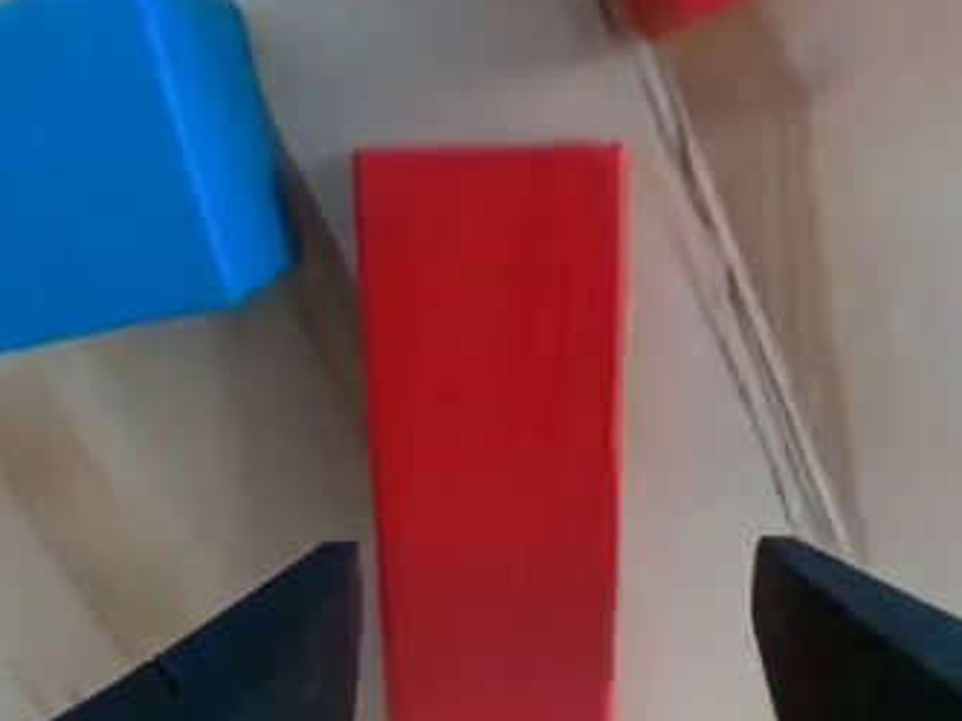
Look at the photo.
Query: Are your fingers closer to the blue cube or the red bar?
Result: red bar
